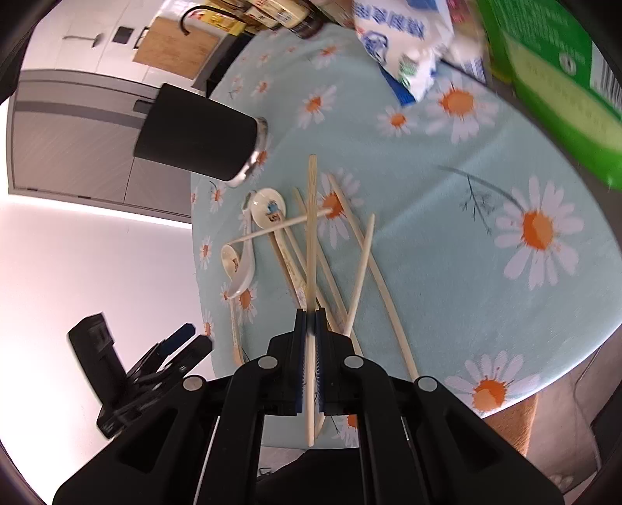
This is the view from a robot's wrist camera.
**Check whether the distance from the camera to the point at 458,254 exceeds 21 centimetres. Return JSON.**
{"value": false}

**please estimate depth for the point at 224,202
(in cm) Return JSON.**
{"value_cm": 35.6}

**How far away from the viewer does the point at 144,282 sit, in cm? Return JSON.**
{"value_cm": 129.0}

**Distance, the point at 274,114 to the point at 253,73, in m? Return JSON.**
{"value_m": 0.226}

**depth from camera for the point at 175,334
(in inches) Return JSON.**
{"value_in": 10.4}

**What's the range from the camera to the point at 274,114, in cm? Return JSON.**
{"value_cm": 28.9}

